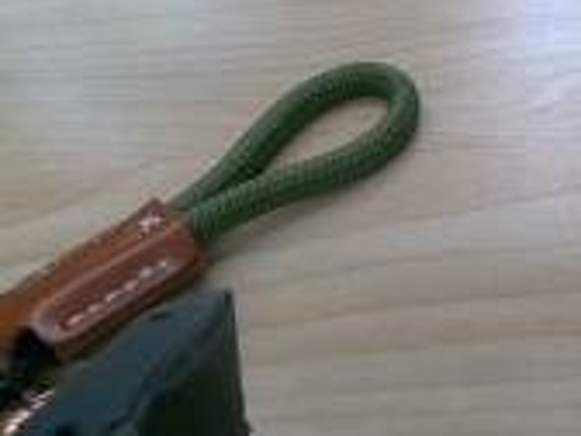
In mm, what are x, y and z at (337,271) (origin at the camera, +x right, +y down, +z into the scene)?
(10, 11, 152)

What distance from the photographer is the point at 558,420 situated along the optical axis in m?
0.116

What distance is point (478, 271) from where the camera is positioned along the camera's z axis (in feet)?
0.469

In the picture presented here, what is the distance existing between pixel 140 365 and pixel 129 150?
0.397 ft

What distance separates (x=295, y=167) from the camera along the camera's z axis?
165 millimetres

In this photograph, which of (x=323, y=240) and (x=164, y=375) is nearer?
(x=164, y=375)

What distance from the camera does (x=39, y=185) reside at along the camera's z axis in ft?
0.637

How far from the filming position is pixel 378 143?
0.167m

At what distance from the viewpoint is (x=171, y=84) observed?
0.212m

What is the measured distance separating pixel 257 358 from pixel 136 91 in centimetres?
9.7

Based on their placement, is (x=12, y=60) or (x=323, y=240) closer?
(x=323, y=240)

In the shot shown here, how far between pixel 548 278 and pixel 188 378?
0.267 ft

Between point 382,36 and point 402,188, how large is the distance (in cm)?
6.0

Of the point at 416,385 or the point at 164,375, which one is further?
the point at 416,385

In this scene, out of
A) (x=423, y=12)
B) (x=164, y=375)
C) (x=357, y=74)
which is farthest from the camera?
(x=423, y=12)

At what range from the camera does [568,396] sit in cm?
11.9

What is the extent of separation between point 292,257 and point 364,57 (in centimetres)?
6.9

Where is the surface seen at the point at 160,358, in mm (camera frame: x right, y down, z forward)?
(-13, 15, 82)

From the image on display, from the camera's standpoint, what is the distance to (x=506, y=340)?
0.426ft

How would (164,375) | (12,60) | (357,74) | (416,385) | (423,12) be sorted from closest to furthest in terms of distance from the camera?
(164,375) → (416,385) → (357,74) → (423,12) → (12,60)

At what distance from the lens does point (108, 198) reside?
18.4 centimetres

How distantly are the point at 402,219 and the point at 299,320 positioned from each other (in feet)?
0.102

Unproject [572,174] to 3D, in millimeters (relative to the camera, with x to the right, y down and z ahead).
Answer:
(60, -10, 154)
